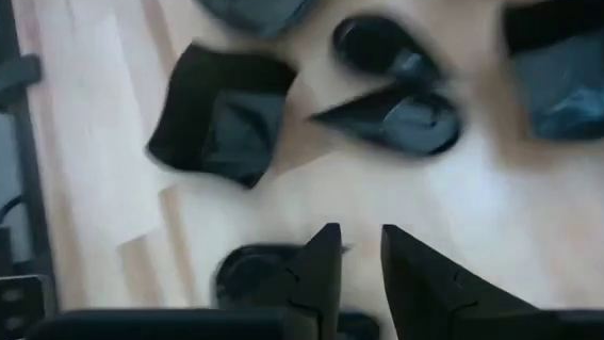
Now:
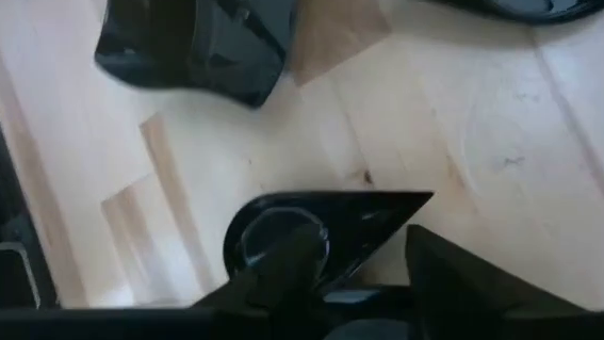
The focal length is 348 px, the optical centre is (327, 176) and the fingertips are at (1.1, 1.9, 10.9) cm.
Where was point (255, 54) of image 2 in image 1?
[252, 155]
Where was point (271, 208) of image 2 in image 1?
[251, 254]
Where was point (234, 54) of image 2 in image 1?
[238, 154]
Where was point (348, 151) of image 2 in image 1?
[302, 221]
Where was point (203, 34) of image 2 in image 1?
[219, 140]
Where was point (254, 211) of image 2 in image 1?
[238, 255]
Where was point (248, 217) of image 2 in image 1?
[233, 260]
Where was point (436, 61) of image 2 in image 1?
[360, 170]
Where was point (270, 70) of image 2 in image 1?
[261, 165]
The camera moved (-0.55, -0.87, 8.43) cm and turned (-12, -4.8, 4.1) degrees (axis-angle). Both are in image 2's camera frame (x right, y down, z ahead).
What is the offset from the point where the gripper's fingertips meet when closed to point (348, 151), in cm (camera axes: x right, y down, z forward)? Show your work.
Same point in image 1: (302, 221)
Lens distortion: small, but the point shifts too little to triangulate reliably
Depth by eye ~ 14.6 cm
Right of the camera = (x - centre x) * depth / focal length = (348 - 327) * 14.6 / 348 = 0.9 cm
Down from the camera = (y - centre y) * depth / focal length = (151 - 176) * 14.6 / 348 = -1.0 cm
Offset = (right, down, depth) - fingertips = (0.9, -1.0, 14.6) - (1.1, 1.9, 10.9) = (-0.2, -2.9, 3.7) cm
If I closed now, would that point be between the fingertips? no
